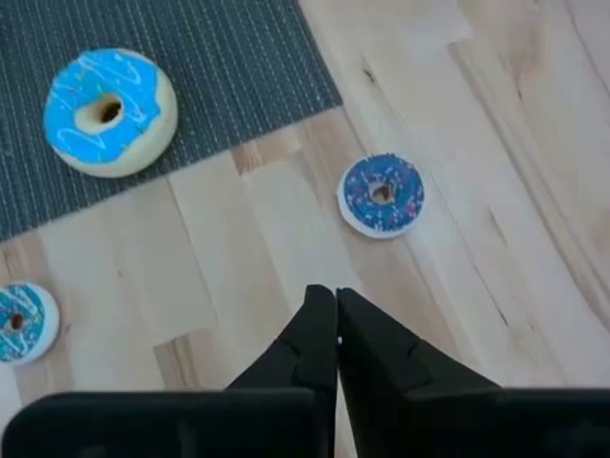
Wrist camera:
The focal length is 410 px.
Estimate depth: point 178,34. approximately 28.6 cm
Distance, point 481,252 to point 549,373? approximately 7.4 cm
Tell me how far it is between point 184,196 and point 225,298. approximately 7.1 cm
